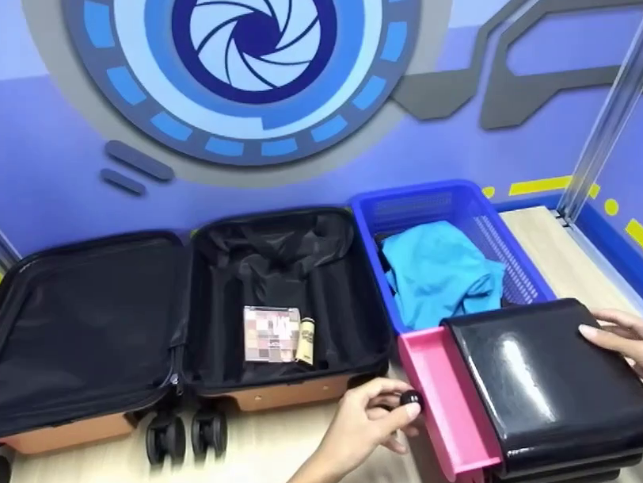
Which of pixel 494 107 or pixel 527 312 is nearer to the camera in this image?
pixel 527 312

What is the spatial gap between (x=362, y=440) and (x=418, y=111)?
56.6 cm

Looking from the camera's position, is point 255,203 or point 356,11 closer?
point 356,11

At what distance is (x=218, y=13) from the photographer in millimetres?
593

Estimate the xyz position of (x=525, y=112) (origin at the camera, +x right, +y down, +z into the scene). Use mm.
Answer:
(390, -247, 802)

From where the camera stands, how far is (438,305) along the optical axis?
0.703 meters

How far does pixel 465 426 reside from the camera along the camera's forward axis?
1.696ft

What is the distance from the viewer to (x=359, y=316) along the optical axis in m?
0.743

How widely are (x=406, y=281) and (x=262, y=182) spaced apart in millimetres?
335

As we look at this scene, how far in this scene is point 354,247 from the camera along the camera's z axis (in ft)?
2.724

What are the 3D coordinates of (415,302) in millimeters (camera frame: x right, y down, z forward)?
(159, 102, 711)

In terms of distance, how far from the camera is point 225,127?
722 mm

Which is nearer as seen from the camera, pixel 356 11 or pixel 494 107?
pixel 356 11

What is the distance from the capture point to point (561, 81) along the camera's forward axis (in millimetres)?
770

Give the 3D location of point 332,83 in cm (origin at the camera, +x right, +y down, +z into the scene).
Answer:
(1.9, -26.7, 70.2)

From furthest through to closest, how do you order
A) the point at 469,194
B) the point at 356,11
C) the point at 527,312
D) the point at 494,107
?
the point at 469,194 > the point at 494,107 > the point at 356,11 > the point at 527,312

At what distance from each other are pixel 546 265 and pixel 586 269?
0.233 feet

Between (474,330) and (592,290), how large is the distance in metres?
0.403

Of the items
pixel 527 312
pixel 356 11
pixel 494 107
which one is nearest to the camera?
pixel 527 312

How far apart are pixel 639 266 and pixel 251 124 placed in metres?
0.809

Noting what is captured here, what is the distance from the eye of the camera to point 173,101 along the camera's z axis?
2.207ft

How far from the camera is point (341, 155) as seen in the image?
2.670ft

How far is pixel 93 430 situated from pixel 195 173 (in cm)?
45.1
